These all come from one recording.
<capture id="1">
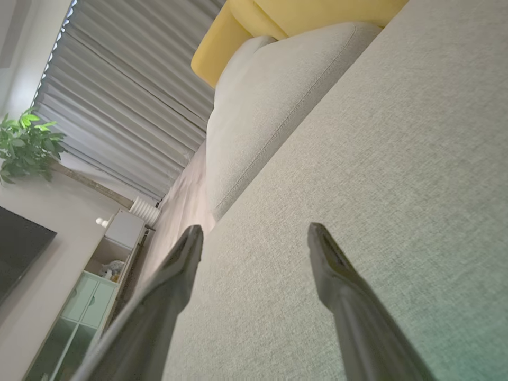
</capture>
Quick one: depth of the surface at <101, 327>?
1.94 metres

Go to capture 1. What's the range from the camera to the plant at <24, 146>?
2.69 metres

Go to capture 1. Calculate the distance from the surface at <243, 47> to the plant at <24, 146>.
2.47 metres

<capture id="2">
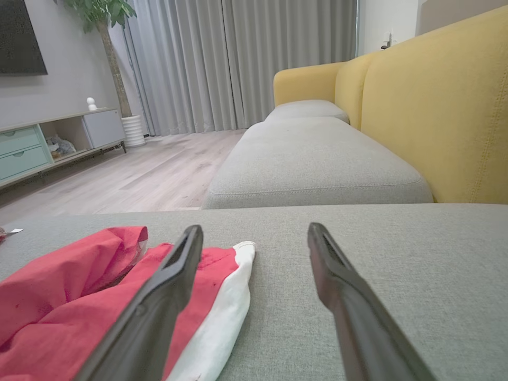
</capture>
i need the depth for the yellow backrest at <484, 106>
0.49 metres

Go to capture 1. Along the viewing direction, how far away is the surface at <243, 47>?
2.21 metres

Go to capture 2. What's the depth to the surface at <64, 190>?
1.96 metres

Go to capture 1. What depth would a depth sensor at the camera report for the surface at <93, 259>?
2.67 metres

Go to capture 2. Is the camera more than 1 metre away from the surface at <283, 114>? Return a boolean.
true

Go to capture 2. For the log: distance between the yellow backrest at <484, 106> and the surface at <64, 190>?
2.39 metres

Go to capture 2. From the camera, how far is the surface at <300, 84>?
2.73 metres

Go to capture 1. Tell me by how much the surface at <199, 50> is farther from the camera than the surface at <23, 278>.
0.54 metres

